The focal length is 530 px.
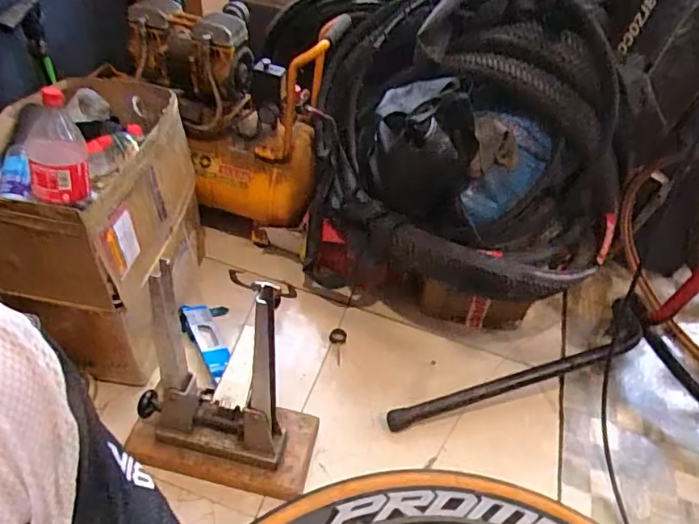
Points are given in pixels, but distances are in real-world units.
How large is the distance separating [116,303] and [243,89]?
632 mm

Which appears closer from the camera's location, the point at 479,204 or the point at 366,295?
the point at 479,204

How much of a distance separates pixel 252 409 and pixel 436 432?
1.520ft

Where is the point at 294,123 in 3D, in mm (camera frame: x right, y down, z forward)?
(-143, -358, 1383)

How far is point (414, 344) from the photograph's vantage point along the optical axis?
4.586 ft

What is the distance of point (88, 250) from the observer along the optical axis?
36.08 inches

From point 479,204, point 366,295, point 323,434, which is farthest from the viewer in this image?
point 366,295

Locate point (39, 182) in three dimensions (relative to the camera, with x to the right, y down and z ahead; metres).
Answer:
(-0.509, -0.131, 0.879)

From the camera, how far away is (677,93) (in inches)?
47.28

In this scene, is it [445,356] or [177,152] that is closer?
[177,152]

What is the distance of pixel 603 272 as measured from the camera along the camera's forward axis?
1559 millimetres

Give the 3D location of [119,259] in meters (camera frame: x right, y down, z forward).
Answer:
(-0.425, -0.005, 0.986)

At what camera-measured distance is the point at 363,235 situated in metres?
1.335

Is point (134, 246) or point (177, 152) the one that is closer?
point (134, 246)

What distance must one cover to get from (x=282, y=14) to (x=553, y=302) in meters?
1.107

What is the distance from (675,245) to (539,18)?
0.828 meters

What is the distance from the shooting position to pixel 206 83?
4.324 ft

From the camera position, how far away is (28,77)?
1.102 meters

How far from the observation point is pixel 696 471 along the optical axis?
124.5 cm

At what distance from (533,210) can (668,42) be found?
452 mm

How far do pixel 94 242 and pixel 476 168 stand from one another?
826 mm

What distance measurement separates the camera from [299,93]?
131.1 cm

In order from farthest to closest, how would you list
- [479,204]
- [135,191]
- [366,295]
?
[366,295], [479,204], [135,191]
